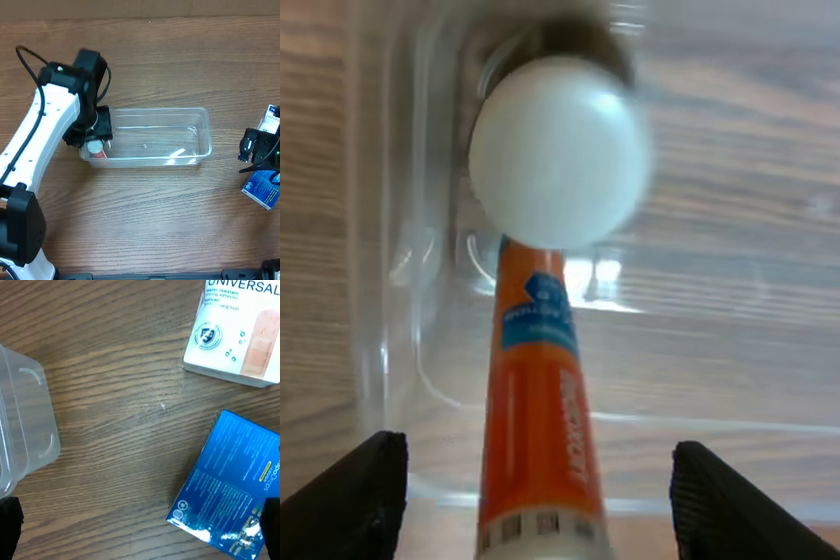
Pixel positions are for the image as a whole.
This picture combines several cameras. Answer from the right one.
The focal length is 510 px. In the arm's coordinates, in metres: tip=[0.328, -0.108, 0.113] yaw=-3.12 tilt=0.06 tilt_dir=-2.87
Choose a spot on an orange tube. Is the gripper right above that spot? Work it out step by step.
Orange tube: pixel (535, 405)
Going straight down, the gripper lands at: (521, 285)
Offset right in the picture ≈ 0.003 m
Offset up in the picture ≈ -0.007 m
Picture right, in the arm's axes = (cos(yaw), sin(yaw)) = (cos(-3.12), sin(-3.12)) = (-1.000, -0.022)
Picture up, in the arm's axes = (-sin(yaw), cos(yaw)) = (0.022, -1.000)
Move = offset right × picture right + offset up × picture up = 0.003 × (-1.000, -0.022) + (-0.007) × (0.022, -1.000) = (-0.003, 0.007) m
New position = tip + move = (0.328, -0.108) + (-0.003, 0.007) = (0.325, -0.101) m
Distance to move = √((-0.003)² + 0.007²) = 0.008 m
Lined up (within 0.02 m)? 0.008 < 0.02, so yes
